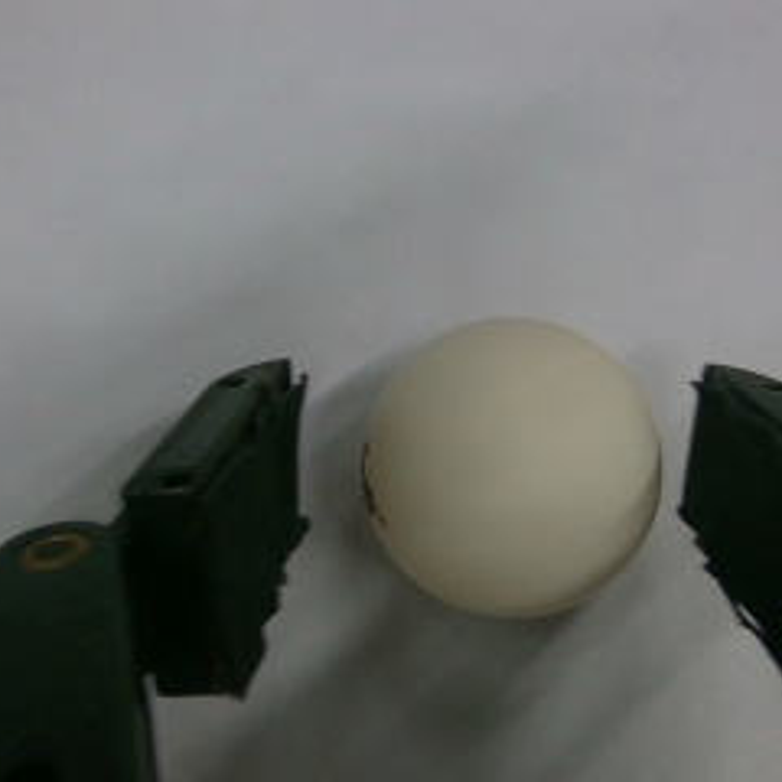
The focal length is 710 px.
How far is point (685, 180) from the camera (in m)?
0.139
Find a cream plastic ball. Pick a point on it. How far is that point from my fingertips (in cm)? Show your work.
Where the fingertips would meet: at (490, 438), depth: about 11.4 cm
Cream plastic ball: at (509, 467), depth: about 8.5 cm
Forward = object depth - fingertip depth = 8.5 - 11.4 = -2.9 cm
Right of the fingertips: about 0.0 cm
Down from the fingertips: about 0.2 cm
Total distance = sqrt(forward^2 + right^2 + down^2) = sqrt((-2.9)^2 + 0.0^2 + 0.2^2) = 2.9 cm
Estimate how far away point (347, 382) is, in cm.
12.1
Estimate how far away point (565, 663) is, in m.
0.111
